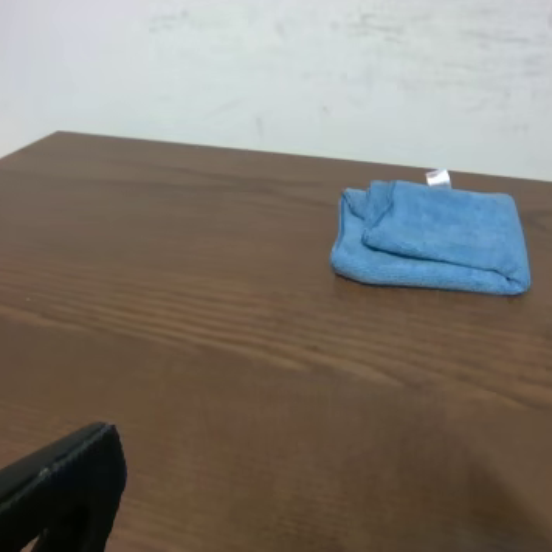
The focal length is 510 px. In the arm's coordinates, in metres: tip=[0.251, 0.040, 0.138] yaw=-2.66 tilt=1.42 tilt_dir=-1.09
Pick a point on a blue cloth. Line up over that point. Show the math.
Blue cloth: at (428, 236)
Spot straight below the gripper: below the picture
Gap right in the picture ≈ 0.067 m
Gap up in the picture ≈ 0.303 m
Picture right, in the arm's axes = (cos(yaw), sin(yaw)) = (cos(-2.66), sin(-2.66)) = (-0.886, -0.463)
Picture up, in the arm's axes = (-sin(yaw), cos(yaw)) = (0.463, -0.886)
Move = gap right · picture right + gap up · picture up = 0.067 · (-0.886, -0.463) + 0.303 · (0.463, -0.886) = (0.081, -0.299) m
Goal = tip + move = (0.251, 0.040) + (0.081, -0.299) = (0.332, -0.259) m
Distance to move = √(0.081² + (-0.299)²) = 0.310 m
Lined up to begin with (within 0.02 m)? 0.310 ≥ 0.02, so no
